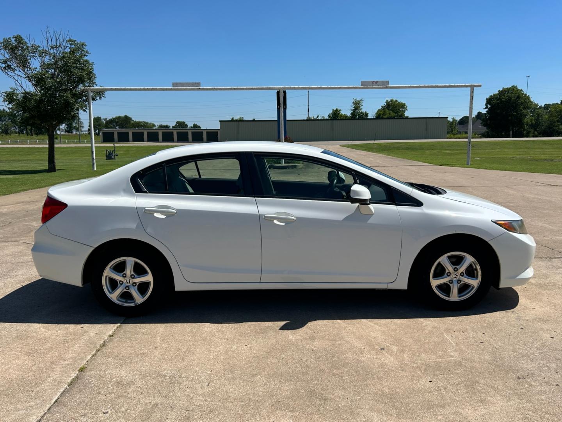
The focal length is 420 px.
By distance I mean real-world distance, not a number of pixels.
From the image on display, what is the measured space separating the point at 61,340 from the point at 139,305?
0.67 m

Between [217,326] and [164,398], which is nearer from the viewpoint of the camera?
[164,398]

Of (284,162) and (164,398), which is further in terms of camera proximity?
(284,162)

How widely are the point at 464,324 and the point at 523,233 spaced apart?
1056 millimetres

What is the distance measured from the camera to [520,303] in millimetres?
4266

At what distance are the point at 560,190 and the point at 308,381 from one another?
38.9 feet

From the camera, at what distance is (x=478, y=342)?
3453mm

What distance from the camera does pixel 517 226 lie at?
13.1 feet

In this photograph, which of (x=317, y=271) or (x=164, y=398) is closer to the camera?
(x=164, y=398)

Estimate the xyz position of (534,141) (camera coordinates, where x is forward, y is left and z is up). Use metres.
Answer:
(51.53, -30.81, 8.48)

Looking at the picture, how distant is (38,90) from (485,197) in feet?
63.0

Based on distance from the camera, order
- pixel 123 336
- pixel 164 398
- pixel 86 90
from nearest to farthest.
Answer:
pixel 164 398 < pixel 123 336 < pixel 86 90

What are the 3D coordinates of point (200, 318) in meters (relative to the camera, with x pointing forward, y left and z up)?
(3.95, 0.75, -1.00)

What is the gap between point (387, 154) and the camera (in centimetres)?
3188

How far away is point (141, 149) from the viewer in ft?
181

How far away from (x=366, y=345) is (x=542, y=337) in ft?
4.91

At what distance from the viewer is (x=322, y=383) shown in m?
2.89

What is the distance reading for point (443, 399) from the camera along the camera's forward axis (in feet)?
8.86

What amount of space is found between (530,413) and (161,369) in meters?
2.43

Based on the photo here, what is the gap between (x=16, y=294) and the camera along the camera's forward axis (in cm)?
459

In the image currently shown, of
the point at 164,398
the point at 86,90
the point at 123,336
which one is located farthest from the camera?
the point at 86,90

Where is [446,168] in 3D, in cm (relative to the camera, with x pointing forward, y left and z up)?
(1992, -778, 201)

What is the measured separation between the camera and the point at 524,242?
13.0 ft
